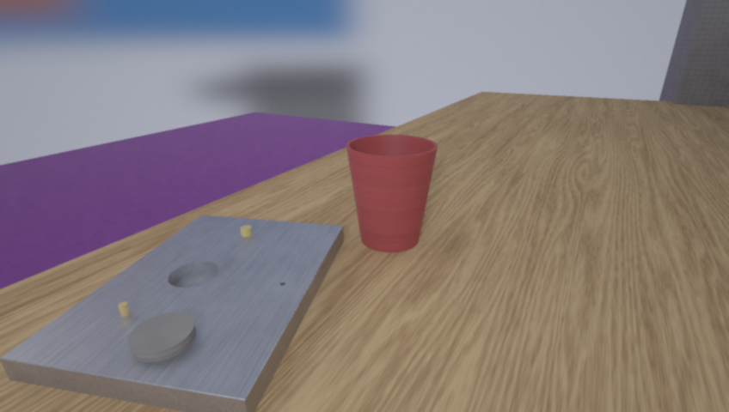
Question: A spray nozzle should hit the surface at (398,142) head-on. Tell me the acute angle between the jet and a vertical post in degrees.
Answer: 82

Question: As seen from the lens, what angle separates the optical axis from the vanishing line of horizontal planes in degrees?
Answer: 23

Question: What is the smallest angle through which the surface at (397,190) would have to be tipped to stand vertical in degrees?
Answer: 7

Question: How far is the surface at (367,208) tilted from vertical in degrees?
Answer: 8

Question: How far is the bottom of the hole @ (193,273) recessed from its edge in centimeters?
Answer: 1

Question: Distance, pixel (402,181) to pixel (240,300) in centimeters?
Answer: 17

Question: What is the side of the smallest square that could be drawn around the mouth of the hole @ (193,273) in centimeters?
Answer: 4

